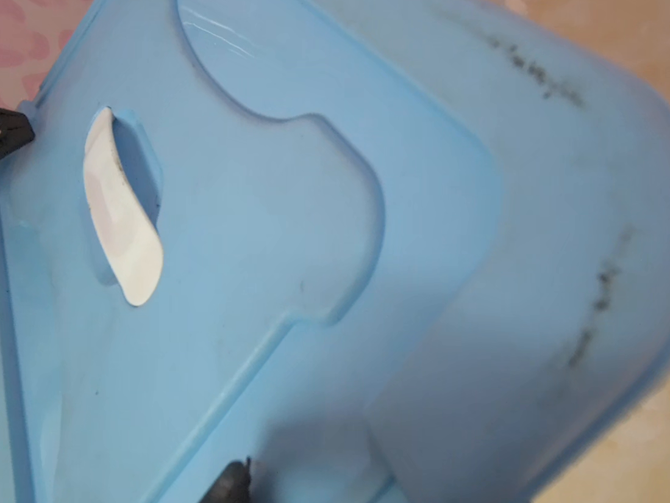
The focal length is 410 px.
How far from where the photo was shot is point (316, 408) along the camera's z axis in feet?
0.302

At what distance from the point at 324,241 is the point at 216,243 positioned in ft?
0.141

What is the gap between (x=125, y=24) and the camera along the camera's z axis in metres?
0.204

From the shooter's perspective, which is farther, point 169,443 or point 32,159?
point 32,159

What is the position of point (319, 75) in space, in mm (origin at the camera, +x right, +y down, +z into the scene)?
(-4, -44, 110)

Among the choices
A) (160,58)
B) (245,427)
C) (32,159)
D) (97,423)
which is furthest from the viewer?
(32,159)

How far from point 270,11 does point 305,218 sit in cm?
6.9

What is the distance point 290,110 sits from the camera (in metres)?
0.116

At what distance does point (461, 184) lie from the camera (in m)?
0.076

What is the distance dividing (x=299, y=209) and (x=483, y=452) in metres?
0.065

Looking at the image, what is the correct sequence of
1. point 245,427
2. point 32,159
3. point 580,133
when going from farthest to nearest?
point 32,159 > point 245,427 > point 580,133

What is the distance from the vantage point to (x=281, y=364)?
0.333 ft

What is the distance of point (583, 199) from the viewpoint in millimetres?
59

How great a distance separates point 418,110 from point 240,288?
6.3cm

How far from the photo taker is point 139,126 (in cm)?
17.3

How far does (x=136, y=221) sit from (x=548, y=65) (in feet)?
0.450

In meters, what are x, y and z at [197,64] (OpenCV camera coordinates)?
(-0.050, -0.064, 0.154)

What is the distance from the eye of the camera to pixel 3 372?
18.5cm

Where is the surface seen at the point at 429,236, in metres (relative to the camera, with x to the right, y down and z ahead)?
(0.019, -0.003, 0.080)

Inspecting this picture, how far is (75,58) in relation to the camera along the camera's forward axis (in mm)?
239

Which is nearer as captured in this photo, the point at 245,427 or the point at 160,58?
the point at 245,427

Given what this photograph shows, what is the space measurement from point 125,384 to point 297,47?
0.114 metres

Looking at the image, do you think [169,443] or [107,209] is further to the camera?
[107,209]
